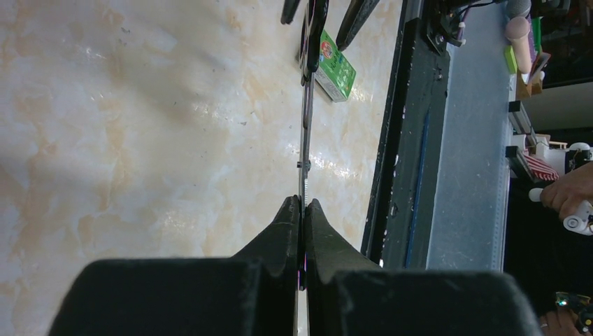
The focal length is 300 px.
farther from camera (the spot at pixel (53, 93) vs the spot at pixel (167, 18)): The spot at pixel (167, 18)
the spot at pixel (30, 85) to the spot at pixel (228, 103) straight line: 103 millimetres
farther object (the spot at pixel (287, 134) | the spot at pixel (228, 103)): The spot at pixel (287, 134)
the spot at pixel (30, 85) distance to camera: 136 millimetres
the spot at pixel (570, 87) depth (from camera): 3389 millimetres
depth reading for the spot at pixel (191, 206): 190 millimetres
direct distance the spot at pixel (167, 18)–the spot at pixel (570, 87): 4558 millimetres
